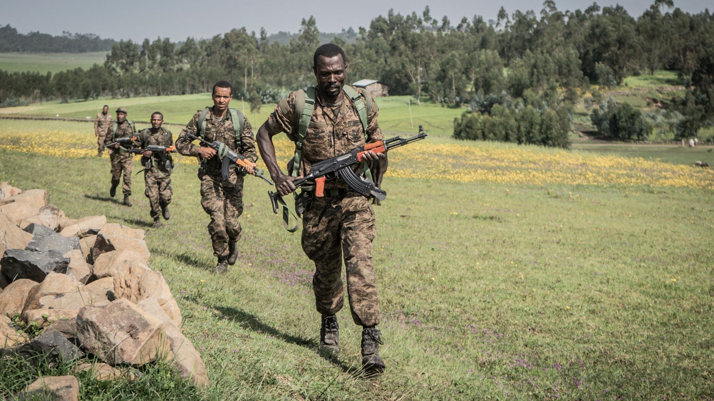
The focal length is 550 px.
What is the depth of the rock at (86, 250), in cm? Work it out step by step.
Edges: (93, 234), (88, 262)
Actual size ≈ 34.8 cm
Size in the image = √((93 − 88)² + (262 − 234)²) = 28 px
Distance from the camera = focal length × actual size / size in the image = 550 × 34.8 / 28 = 683.6 cm
